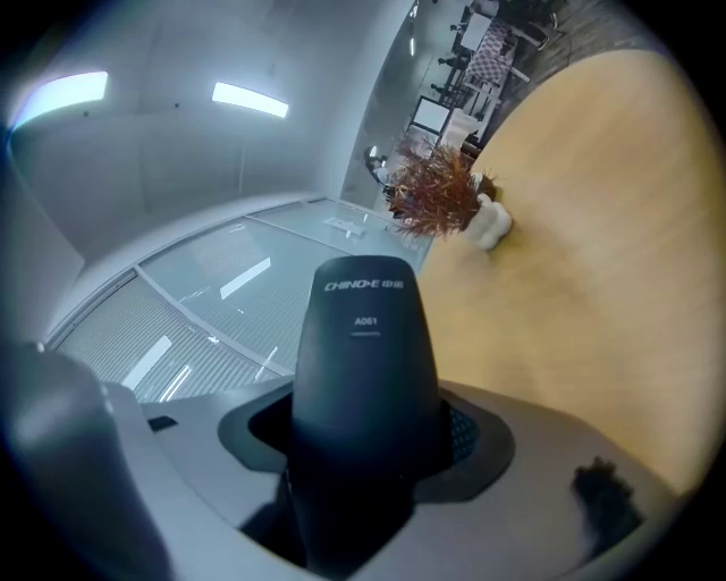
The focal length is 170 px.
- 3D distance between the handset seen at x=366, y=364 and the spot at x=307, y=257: 118.4 centimeters
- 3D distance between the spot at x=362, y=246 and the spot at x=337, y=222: 56.3 centimeters
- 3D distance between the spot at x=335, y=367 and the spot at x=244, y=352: 66.3 centimeters
